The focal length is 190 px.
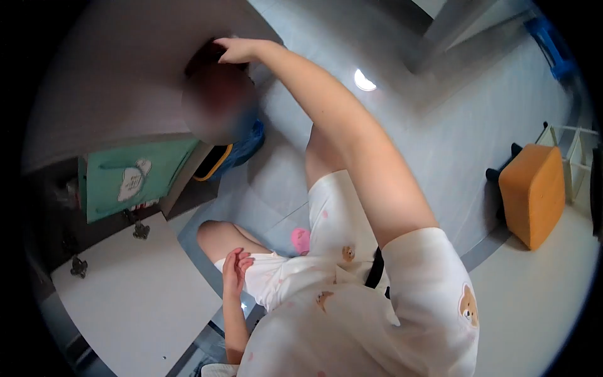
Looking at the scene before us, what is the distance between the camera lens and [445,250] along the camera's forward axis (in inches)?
4.88

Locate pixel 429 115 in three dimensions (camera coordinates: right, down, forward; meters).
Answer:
(0.393, -0.264, 0.519)

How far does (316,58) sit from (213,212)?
29.10 inches

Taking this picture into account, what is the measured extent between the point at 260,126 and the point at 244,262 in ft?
1.348

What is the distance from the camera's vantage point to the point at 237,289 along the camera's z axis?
1.356ft

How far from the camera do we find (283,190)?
0.701m

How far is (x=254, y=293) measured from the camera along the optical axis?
1.541ft

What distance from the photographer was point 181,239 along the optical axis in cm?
77.7

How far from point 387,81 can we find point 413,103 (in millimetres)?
110

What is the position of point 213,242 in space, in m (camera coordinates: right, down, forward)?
(-0.301, 0.150, 0.523)

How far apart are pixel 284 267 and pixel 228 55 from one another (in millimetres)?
465

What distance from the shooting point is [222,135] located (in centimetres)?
35.6

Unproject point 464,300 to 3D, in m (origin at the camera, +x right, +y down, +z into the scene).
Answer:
(0.121, 0.084, 0.097)

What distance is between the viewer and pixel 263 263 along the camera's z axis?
501 mm

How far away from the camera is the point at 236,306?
15.06 inches

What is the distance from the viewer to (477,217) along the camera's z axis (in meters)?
0.547

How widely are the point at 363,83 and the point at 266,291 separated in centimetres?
68.2
